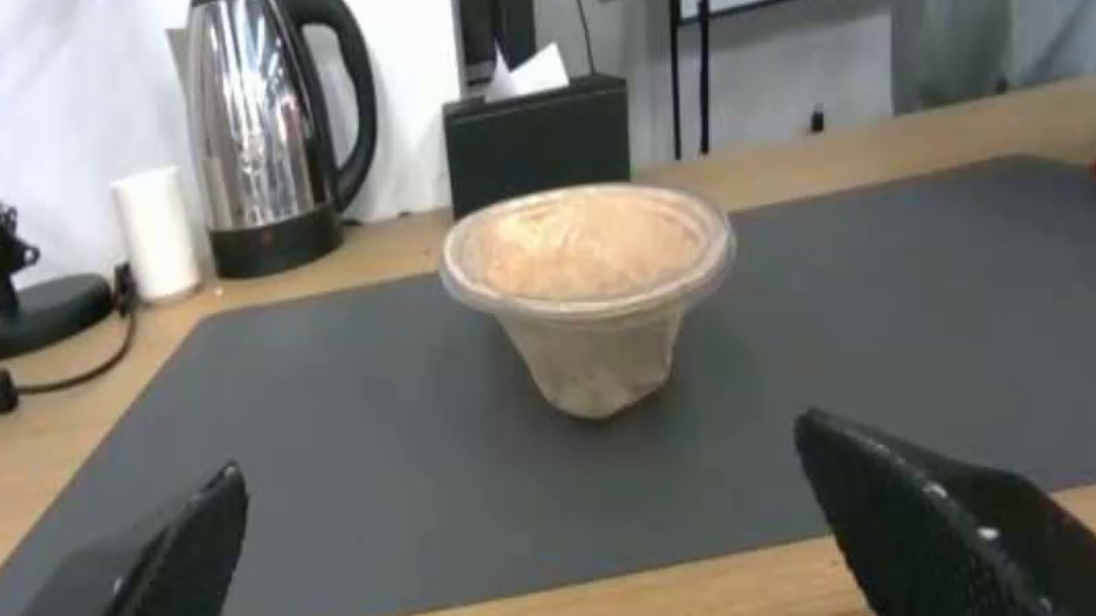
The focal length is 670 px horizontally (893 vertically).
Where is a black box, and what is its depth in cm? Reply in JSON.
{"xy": [555, 138], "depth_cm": 72.0}
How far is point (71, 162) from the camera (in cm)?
82.6
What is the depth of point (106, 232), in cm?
85.1
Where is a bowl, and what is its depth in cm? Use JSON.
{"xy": [592, 271], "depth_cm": 43.9}
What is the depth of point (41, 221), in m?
0.846
